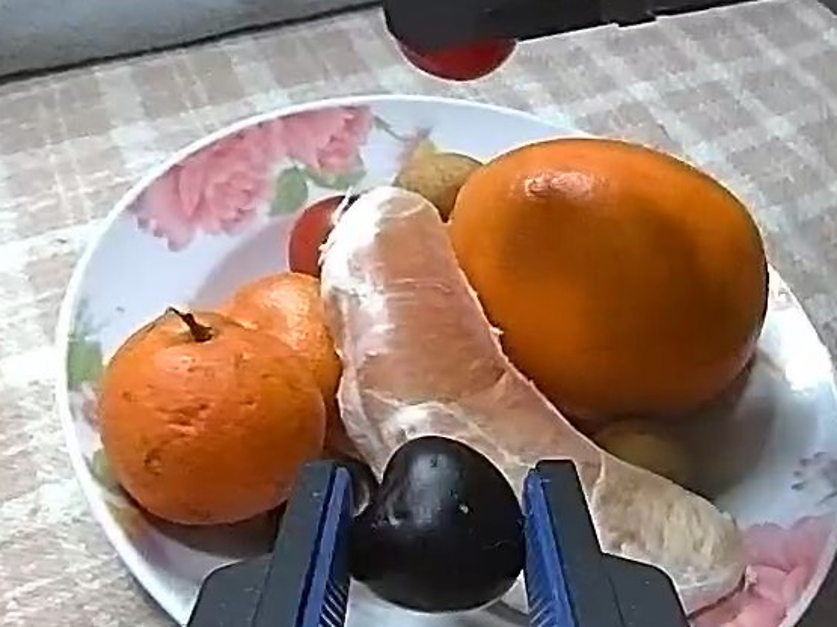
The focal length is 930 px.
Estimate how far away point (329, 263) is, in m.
0.182
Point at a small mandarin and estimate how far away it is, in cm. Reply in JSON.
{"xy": [214, 425], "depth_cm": 14.6}
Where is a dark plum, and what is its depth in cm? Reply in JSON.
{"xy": [435, 523], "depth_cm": 11.5}
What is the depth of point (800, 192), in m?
0.323
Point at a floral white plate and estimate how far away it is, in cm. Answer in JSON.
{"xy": [214, 213], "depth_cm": 22.5}
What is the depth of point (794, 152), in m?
0.342
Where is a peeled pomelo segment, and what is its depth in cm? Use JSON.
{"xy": [456, 347], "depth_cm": 17.7}
